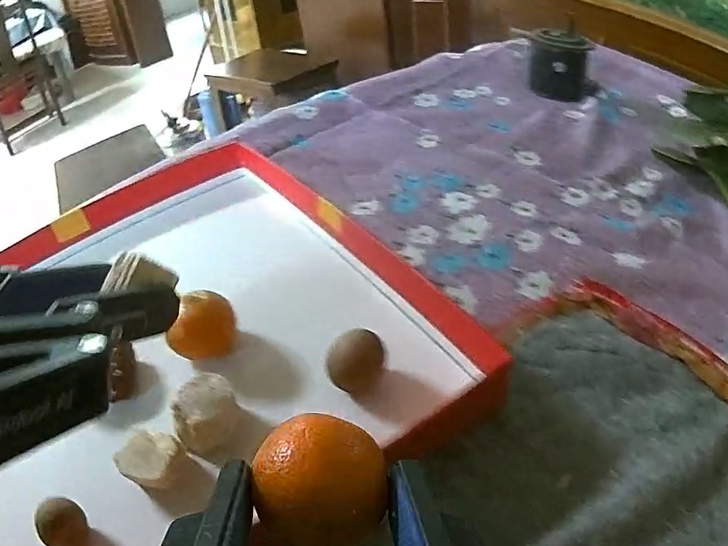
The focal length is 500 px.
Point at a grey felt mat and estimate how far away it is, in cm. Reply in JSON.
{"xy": [673, 503], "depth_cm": 15.6}
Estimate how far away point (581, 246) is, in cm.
25.9
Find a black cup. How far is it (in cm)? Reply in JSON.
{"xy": [558, 65], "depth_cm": 37.7}
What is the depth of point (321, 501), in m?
0.106
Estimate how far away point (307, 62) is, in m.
1.323
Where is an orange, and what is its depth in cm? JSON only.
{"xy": [320, 490], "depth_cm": 10.7}
